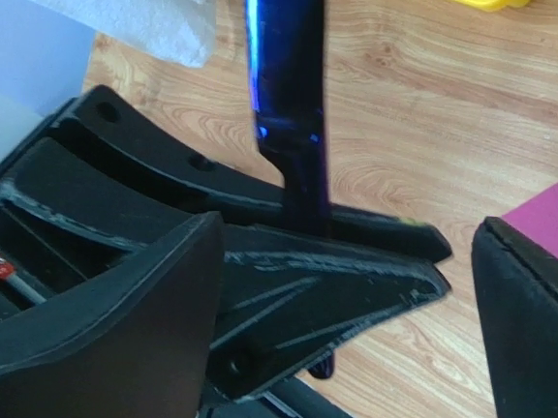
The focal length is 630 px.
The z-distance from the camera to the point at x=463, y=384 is 17.0 in.
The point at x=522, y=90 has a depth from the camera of 15.8 in.
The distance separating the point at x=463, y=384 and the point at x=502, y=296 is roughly 13.4 in.
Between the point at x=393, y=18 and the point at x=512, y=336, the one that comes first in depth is the point at x=512, y=336.
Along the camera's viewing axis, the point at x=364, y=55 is 19.2 in out.
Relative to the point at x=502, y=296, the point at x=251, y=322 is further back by 3.1 in.
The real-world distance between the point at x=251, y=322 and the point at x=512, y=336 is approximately 3.9 in.
